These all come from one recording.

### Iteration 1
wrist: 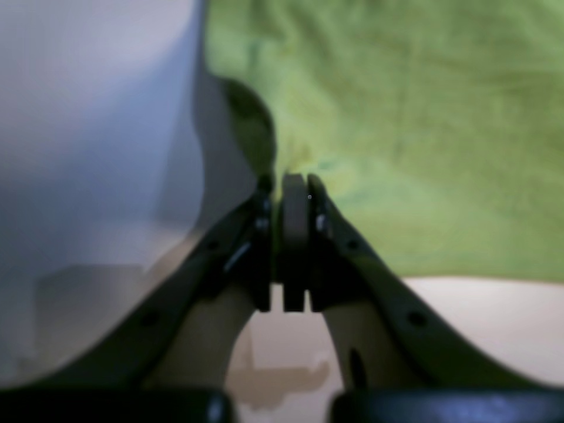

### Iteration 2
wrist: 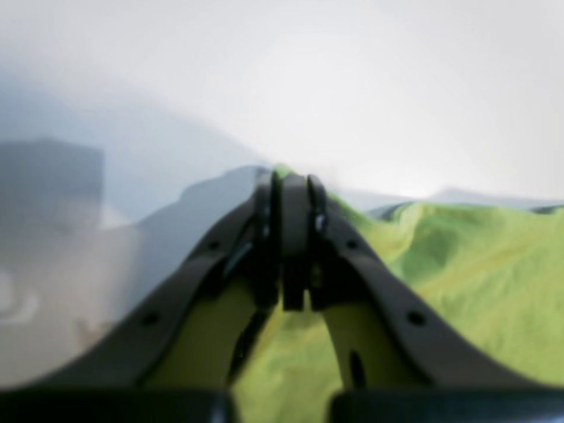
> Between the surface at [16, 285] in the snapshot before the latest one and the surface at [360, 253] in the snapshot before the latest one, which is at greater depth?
the surface at [16, 285] in the snapshot before the latest one
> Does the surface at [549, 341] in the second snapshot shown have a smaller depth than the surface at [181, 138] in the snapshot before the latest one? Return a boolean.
false
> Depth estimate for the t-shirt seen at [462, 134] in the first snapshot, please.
6.5 inches
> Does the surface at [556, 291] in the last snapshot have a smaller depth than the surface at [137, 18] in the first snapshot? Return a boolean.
false
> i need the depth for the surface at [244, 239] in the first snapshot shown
3.5 inches
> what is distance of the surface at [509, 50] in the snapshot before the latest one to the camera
6.5 inches
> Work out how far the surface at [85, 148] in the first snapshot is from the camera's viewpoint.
6.2 inches
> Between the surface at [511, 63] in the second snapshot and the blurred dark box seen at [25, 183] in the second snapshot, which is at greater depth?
the surface at [511, 63] in the second snapshot
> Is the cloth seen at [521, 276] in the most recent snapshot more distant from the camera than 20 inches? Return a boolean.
false
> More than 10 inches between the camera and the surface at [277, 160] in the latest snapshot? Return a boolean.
false
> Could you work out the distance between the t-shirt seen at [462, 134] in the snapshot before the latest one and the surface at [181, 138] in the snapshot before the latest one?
5.7 inches
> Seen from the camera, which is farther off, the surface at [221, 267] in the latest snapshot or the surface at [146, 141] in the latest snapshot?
the surface at [146, 141] in the latest snapshot
